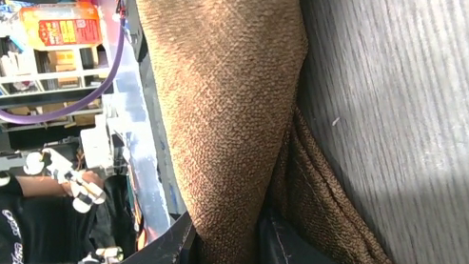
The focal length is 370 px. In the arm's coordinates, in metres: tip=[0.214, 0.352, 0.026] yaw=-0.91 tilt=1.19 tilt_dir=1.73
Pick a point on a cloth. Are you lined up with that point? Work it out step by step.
Cloth: pixel (227, 45)
Where the gripper would land if lowered straight down: (267, 209)
Error right in the image: about 0.027 m, ignoring height (the point only appears left of the landing spot because of the viewpoint)
Error up in the image: about 0.068 m
Image right, in the arm's axes = (cos(yaw), sin(yaw)) = (cos(-0.91), sin(-0.91)) = (0.614, -0.790)
Image up, in the arm's axes = (-sin(yaw), cos(yaw)) = (0.790, 0.614)
Move = error right * image right + error up * image up = 0.027 * (0.614, -0.790) + 0.068 * (0.790, 0.614) = (0.070, 0.020) m
Goal = tip + move = (0.214, 0.352) + (0.070, 0.020) = (0.284, 0.372) m
Distance to move = sqrt(0.070^2 + 0.020^2) = 0.073 m
Lined up (within 0.02 m)? 0.073 >= 0.02, so no
